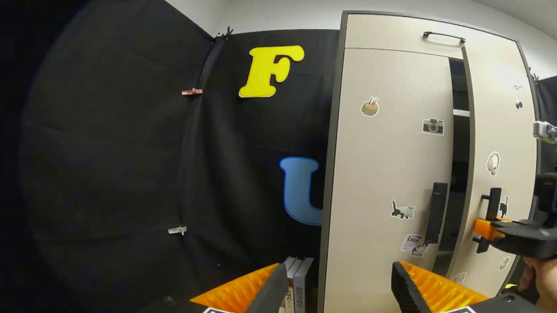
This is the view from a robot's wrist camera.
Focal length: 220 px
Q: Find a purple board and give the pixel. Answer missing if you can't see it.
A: missing
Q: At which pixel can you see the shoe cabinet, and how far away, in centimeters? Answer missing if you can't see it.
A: (388, 188), 39.8 cm
